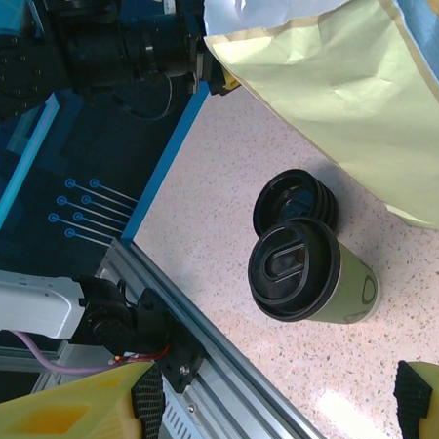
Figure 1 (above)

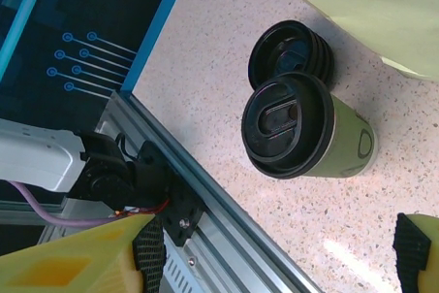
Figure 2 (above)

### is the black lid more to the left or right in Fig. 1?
right

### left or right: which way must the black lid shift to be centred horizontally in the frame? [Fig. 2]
left

